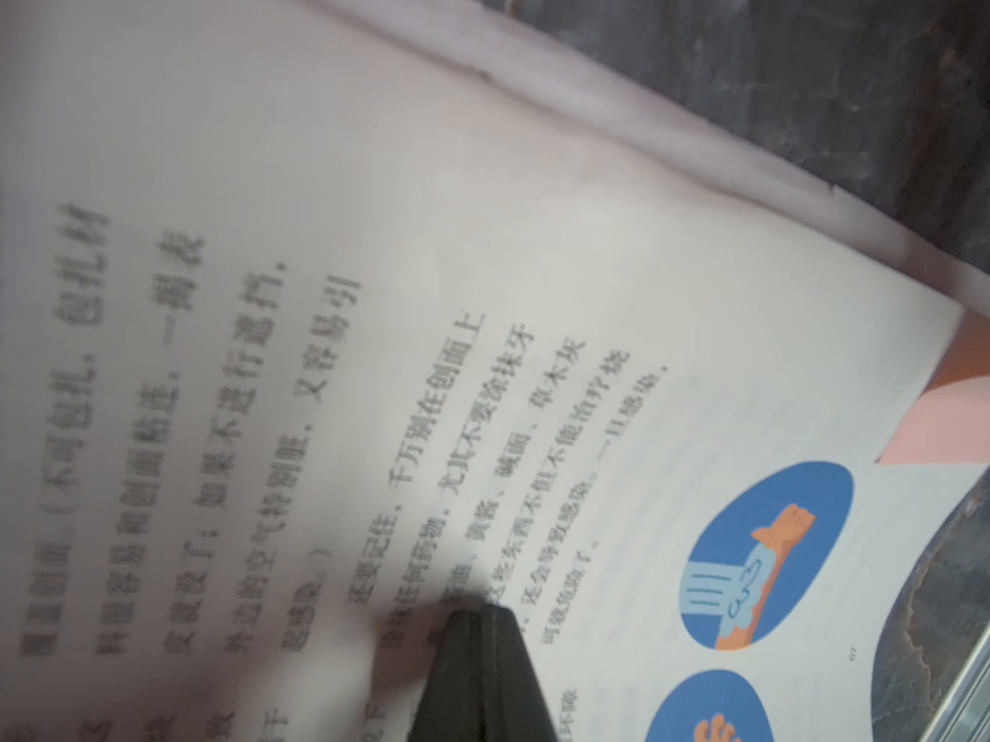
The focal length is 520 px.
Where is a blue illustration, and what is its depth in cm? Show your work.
Pixel: (762, 549)
Endpoints: (698, 642), (824, 462)
Size in the image = sqrt((824 - 698)**2 + (642 - 462)**2) = 220 px
Real size ~ 4.7 cm
Depth = focal length * real size / size in the image = 520 * 4.7 / 220 = 11.1 cm
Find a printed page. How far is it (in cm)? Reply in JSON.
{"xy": [247, 353], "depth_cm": 6.4}
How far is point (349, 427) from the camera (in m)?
0.072
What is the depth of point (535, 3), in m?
0.068
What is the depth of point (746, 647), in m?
0.126
